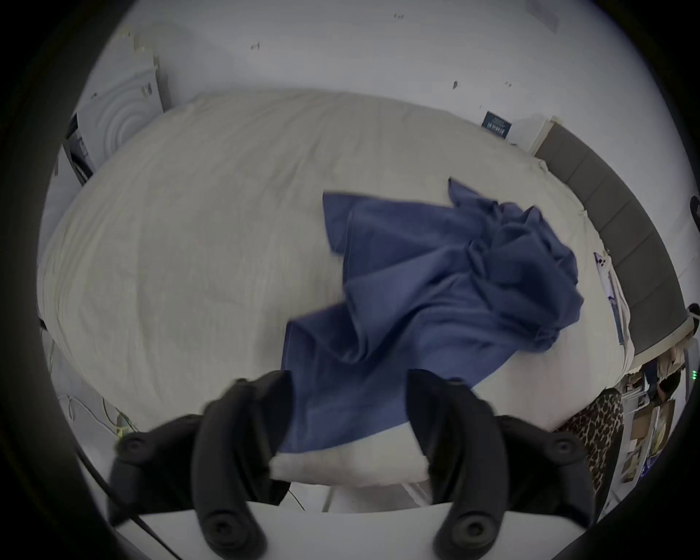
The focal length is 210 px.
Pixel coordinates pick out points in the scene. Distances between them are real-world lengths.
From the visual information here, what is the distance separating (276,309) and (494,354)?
233 mm

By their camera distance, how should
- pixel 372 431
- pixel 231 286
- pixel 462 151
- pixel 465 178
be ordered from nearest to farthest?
1. pixel 372 431
2. pixel 231 286
3. pixel 465 178
4. pixel 462 151

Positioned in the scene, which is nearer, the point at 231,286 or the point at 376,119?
the point at 231,286

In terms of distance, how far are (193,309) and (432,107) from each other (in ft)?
3.964

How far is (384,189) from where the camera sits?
27.3cm

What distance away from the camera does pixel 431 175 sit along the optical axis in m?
0.318

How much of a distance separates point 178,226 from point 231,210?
0.255 feet

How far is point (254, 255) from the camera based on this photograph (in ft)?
0.636

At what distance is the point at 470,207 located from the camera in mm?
265

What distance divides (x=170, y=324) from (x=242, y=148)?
320 millimetres

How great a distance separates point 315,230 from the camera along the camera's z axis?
0.218 m

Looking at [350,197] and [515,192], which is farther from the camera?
[515,192]

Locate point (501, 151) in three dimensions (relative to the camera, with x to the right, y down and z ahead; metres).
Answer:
(0.573, -0.493, 0.542)

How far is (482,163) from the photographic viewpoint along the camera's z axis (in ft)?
1.352

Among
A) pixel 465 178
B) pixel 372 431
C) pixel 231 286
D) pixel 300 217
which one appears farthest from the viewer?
pixel 465 178

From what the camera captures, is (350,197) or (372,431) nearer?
(372,431)

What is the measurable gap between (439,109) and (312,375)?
3.975ft

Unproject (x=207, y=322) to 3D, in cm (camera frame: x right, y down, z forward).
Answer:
(-12.9, 3.8, 15.5)

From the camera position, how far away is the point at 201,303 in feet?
0.531

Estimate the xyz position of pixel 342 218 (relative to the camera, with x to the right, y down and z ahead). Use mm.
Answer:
(-10, -70, 224)

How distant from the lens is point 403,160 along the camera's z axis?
32.5 cm

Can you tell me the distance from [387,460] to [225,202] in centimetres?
32.8

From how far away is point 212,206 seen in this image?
0.219 m
